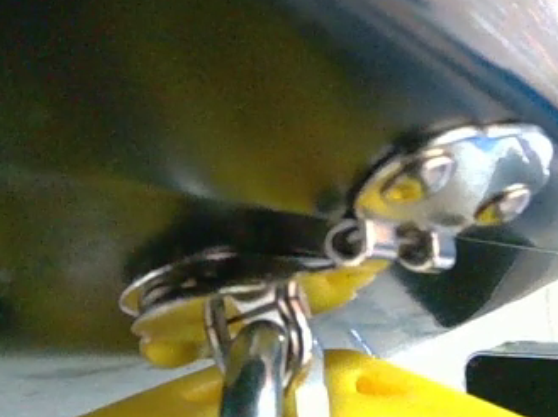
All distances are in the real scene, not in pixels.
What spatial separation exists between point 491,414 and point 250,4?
0.053m

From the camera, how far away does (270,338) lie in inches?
2.76

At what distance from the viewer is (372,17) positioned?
48 mm

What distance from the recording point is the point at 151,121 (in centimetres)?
5.1

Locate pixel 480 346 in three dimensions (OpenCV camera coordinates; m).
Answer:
(0.130, 0.088, 0.439)

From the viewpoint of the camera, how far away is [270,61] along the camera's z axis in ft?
0.158

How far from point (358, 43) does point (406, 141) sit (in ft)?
0.049

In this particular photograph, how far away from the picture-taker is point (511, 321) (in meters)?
0.493

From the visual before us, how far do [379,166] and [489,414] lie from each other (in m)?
0.031

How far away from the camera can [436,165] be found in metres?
0.062

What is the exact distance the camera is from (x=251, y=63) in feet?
0.157

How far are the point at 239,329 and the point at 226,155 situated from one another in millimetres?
24

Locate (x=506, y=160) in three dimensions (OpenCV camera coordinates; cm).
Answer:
(2.3, -0.5, 6.6)

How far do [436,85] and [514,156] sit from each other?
0.016 meters

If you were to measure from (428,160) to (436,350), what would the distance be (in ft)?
1.126

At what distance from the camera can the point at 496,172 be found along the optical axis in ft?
0.218

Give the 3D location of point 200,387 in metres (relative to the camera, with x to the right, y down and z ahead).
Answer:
(-0.009, 0.021, 0.082)

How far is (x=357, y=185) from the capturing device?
0.066 meters
